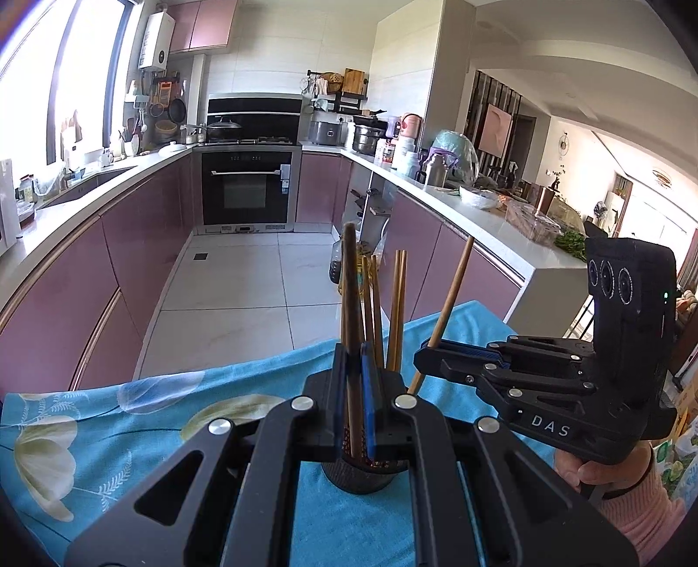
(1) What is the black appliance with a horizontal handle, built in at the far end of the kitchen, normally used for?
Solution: It is an oven, which is normally used for baking or roasting food.
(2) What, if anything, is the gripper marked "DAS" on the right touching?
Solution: It appears to be touching a slanted brown wooden stick.
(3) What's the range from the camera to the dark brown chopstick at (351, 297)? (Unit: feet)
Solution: 0.4 feet.
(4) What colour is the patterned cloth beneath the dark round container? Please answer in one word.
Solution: Blue
